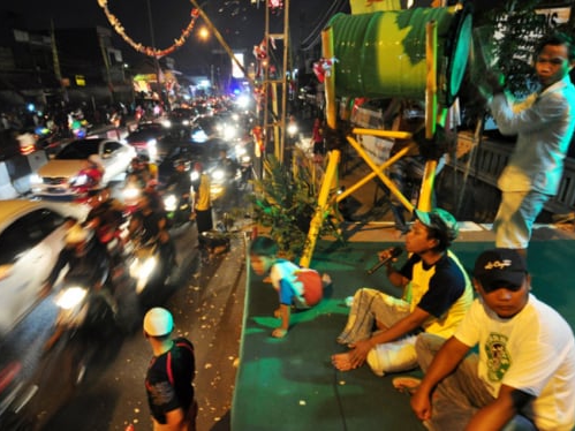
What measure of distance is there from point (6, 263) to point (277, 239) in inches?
138

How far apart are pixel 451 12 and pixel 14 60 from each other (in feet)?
123

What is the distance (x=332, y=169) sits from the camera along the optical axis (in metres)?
4.41

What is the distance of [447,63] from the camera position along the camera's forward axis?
3.20m

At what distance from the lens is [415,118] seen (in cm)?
531

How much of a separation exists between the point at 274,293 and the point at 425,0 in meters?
8.97

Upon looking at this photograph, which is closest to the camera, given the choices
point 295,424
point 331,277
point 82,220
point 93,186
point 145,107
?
point 295,424

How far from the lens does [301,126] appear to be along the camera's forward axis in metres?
26.8

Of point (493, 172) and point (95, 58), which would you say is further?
point (95, 58)

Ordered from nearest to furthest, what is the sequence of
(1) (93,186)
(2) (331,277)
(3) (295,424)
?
1. (3) (295,424)
2. (2) (331,277)
3. (1) (93,186)

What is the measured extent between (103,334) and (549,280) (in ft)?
19.3

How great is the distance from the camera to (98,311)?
16.4ft

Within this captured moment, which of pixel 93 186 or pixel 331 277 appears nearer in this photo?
pixel 331 277

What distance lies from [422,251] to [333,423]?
151cm

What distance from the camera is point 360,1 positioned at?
400cm

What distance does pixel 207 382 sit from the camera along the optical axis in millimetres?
4142

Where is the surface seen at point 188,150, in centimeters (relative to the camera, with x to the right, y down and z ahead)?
(-421, -274, 1460)

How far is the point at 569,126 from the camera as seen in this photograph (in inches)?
136

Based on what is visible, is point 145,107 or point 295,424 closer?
point 295,424

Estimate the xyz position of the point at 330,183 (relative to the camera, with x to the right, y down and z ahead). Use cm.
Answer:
(51, -39, 438)

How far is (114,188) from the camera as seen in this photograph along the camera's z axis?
407 inches

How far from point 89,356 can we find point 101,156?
8453 millimetres

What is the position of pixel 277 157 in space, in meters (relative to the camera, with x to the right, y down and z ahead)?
(-0.20, -1.02, 6.17)
